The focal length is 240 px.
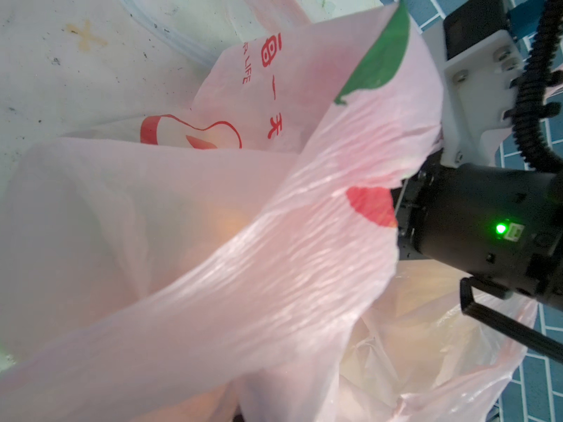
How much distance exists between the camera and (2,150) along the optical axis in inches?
5.21

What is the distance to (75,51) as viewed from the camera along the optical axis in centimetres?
16.3

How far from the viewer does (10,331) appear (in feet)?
0.40

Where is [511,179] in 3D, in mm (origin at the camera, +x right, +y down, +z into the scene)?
(109, -13, 124)

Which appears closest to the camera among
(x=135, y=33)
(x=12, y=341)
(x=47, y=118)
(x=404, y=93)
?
(x=404, y=93)

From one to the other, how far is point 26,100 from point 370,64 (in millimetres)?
205

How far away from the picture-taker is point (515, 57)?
5.05 inches

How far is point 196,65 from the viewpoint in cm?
22.0

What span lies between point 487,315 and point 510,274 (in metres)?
0.02

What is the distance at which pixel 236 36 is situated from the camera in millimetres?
253

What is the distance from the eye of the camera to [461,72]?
14.2 centimetres

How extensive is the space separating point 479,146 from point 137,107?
0.759ft

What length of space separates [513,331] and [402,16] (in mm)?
125

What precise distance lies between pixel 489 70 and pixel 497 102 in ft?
0.05

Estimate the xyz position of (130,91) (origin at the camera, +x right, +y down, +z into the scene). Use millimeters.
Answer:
(-119, -87, 182)

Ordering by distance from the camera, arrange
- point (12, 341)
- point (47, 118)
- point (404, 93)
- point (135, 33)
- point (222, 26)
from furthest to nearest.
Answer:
point (222, 26), point (135, 33), point (47, 118), point (12, 341), point (404, 93)

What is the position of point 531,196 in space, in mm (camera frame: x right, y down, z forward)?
(110, -6, 115)

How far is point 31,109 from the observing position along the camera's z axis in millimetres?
143

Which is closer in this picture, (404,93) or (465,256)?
(404,93)

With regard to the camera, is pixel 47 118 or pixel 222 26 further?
pixel 222 26

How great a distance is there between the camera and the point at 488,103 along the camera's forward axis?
138 mm

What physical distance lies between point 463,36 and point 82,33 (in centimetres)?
24.2
